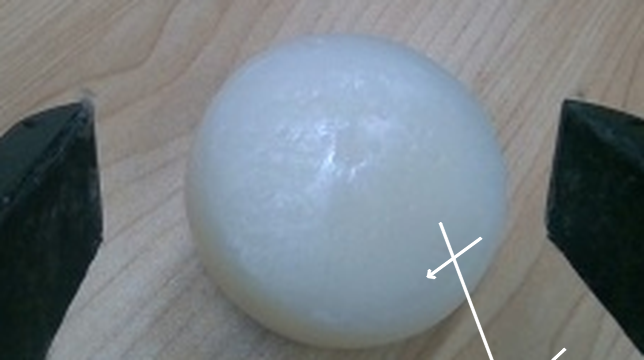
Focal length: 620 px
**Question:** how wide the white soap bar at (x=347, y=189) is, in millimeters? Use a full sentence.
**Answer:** The estimated width of the white soap bar at (x=347, y=189) is 62 millimetres.

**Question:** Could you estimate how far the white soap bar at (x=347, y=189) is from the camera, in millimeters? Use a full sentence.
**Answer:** The picture puts the white soap bar at (x=347, y=189) at a depth of 117 millimetres.

